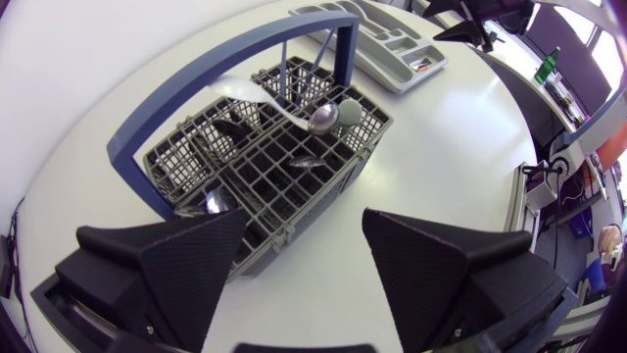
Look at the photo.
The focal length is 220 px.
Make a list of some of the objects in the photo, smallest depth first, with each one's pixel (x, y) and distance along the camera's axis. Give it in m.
1. metal spoon: [218, 200]; 0.140 m
2. metal spoon: [323, 120]; 0.163 m
3. grey dishwasher cutlery basket: [284, 176]; 0.180 m
4. grey dishwasher cutlery basket: [388, 50]; 0.420 m

